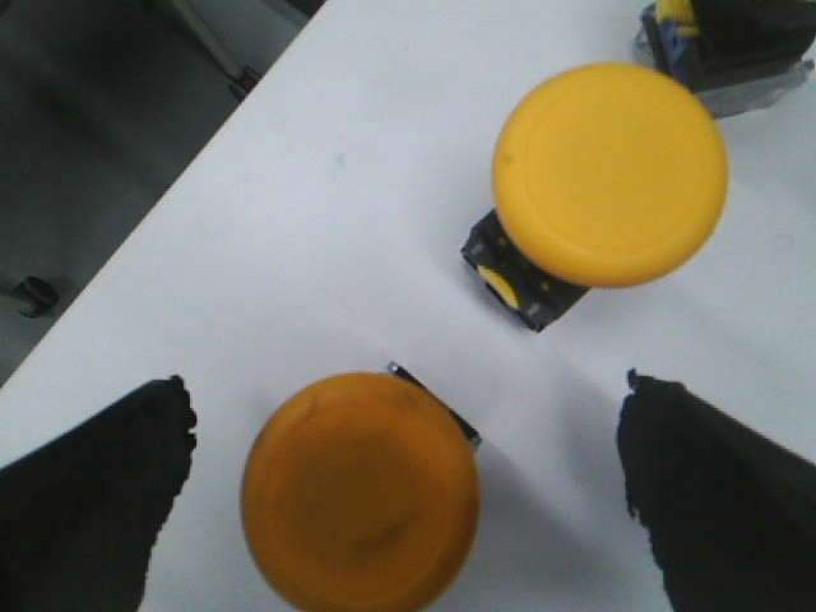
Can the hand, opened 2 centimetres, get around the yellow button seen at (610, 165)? No
